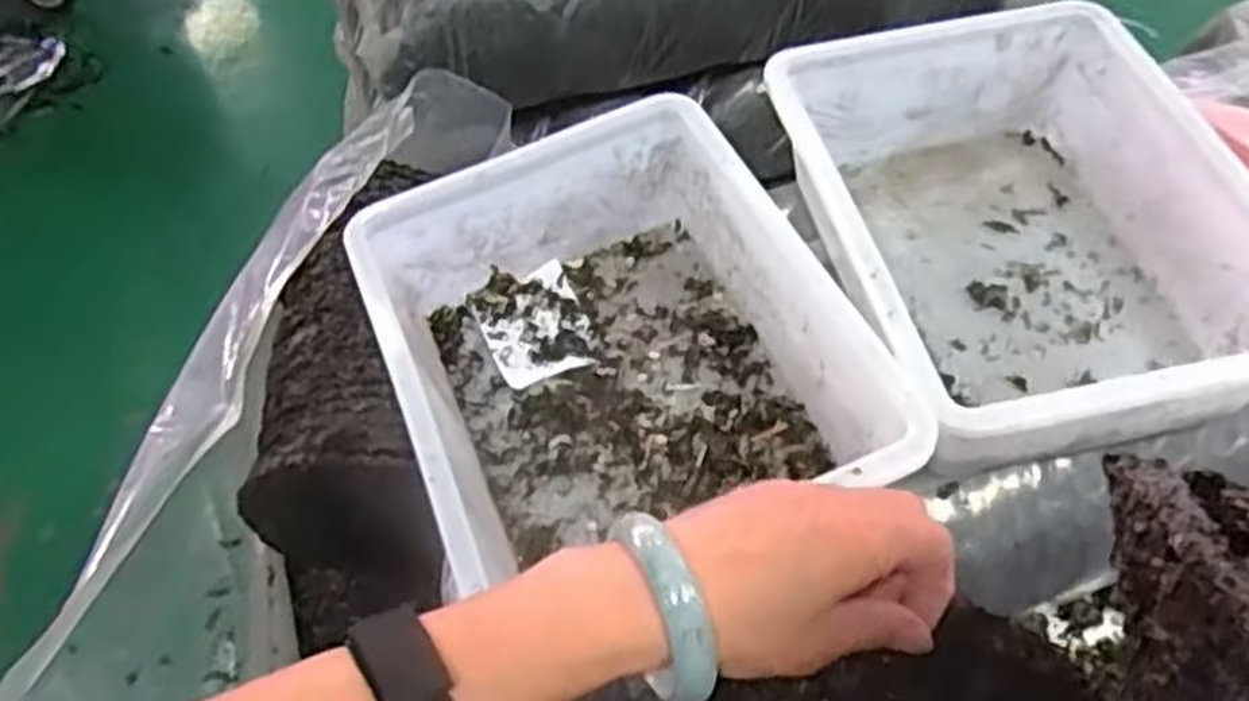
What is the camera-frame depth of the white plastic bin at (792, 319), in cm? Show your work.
Edge pixels: (445, 557), (927, 404)
True size parallel to the image plane ≈ 34.9 cm
Size in pixels = √((927 − 445)² + (557 − 404)²) = 506 px
Focal length ≈ 1010 px
Depth = focal length × true size / size in pixels = 1010 × 34.9 / 506 = 69.7 cm
